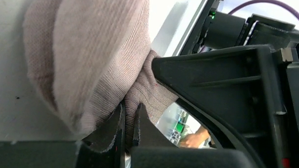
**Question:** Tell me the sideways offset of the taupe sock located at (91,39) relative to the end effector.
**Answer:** left by 1.6 cm

